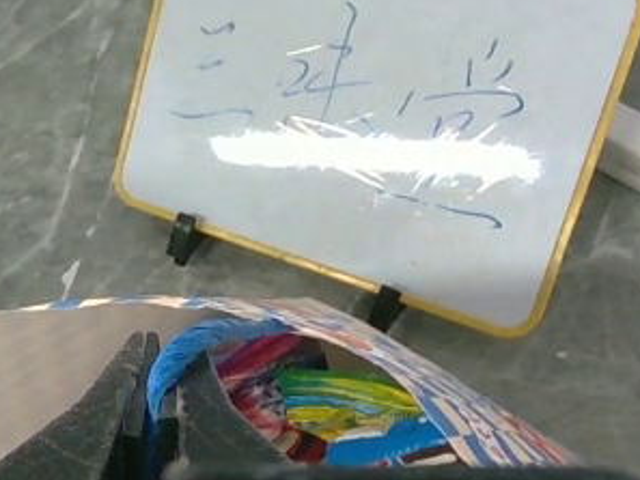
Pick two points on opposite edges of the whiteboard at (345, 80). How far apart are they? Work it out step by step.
True span ≈ 29.5 cm
Edges: (154, 17), (593, 163)
Span in the image = √((593 − 154)² + (163 − 17)²) = 463 px
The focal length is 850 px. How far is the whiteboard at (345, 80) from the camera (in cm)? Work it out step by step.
Distance from the camera = focal length × true span / span in the image = 850 × 29.5 / 463 = 54.2 cm
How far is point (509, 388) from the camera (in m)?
0.499
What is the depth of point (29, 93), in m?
0.717
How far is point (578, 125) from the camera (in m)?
0.464
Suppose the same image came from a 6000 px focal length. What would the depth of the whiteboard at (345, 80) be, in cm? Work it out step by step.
Distance from the camera = focal length × true span / span in the image = 6000 × 29.5 / 463 = 382.3 cm
